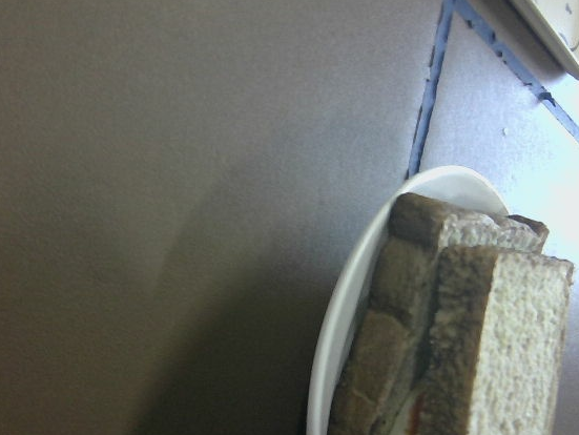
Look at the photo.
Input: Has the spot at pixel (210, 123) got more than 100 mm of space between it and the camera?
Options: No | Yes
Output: Yes
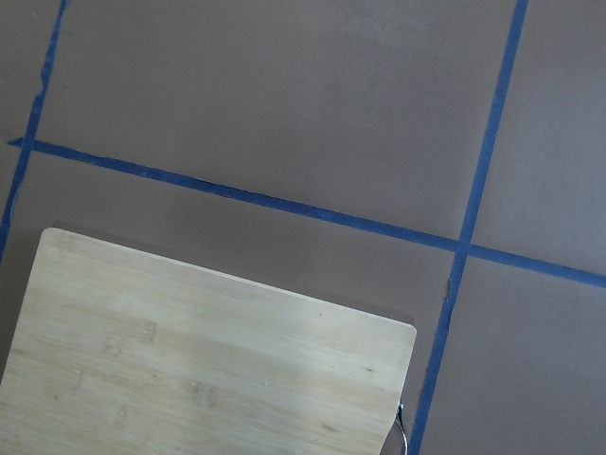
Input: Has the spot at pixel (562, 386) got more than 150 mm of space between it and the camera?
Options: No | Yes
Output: Yes
